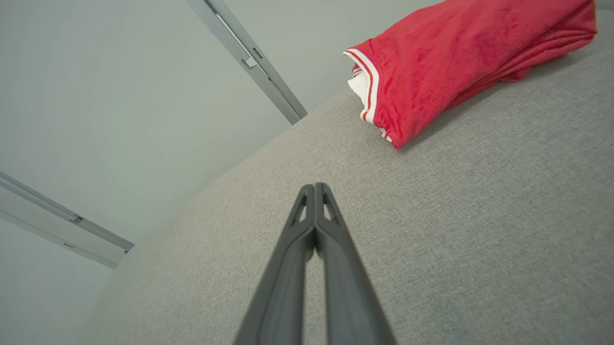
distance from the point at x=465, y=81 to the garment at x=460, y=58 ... 0.024 m
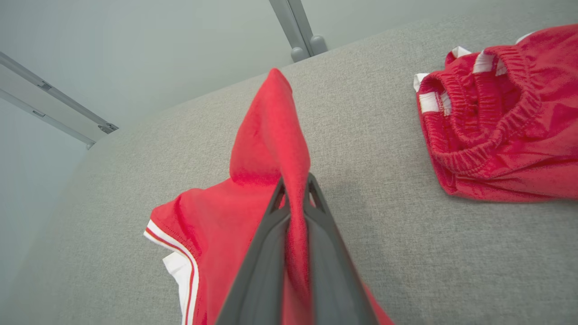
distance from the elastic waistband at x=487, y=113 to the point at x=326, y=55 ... 0.235 m
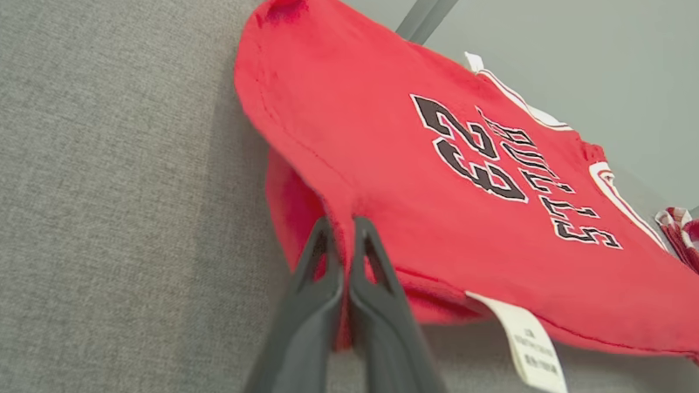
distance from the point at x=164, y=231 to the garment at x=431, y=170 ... 0.151 m
